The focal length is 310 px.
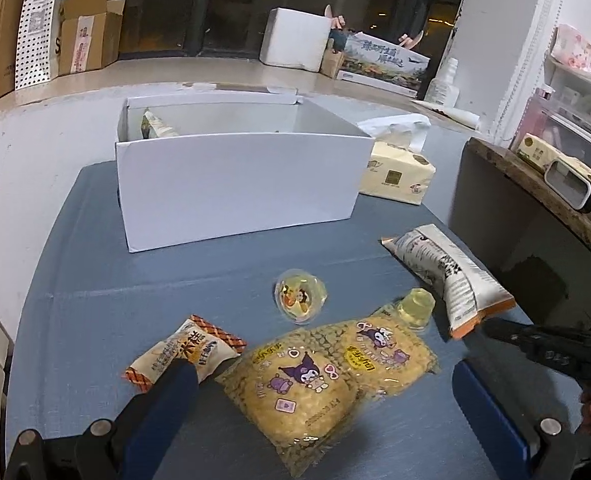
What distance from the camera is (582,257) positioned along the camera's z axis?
0.831 meters

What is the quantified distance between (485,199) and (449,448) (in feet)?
2.887

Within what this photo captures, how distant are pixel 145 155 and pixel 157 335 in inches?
5.98

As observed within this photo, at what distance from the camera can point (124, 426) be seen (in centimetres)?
6.4

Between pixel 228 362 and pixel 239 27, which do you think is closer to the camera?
pixel 228 362

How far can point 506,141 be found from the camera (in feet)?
2.337

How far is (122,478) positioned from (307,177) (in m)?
0.324

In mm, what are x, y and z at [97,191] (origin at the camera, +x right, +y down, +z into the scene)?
(-285, -75, 376)

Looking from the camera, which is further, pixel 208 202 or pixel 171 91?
pixel 171 91

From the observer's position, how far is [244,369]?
204mm

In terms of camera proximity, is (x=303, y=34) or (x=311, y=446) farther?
(x=303, y=34)

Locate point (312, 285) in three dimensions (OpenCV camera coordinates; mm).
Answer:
(15, 39, 262)

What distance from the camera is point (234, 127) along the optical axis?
46.9 cm

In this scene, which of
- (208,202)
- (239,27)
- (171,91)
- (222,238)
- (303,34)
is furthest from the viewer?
(239,27)

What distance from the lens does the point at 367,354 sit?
22.2 centimetres

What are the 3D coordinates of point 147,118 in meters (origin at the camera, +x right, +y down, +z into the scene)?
(-0.206, -0.170, 0.370)

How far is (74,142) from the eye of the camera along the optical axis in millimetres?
406

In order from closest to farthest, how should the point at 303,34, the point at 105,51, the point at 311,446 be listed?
the point at 311,446, the point at 105,51, the point at 303,34

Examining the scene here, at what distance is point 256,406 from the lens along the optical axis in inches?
7.04

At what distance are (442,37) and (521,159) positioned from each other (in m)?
0.533

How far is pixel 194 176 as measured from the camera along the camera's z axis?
0.279 m

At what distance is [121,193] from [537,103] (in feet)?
3.193

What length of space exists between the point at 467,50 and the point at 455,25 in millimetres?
117
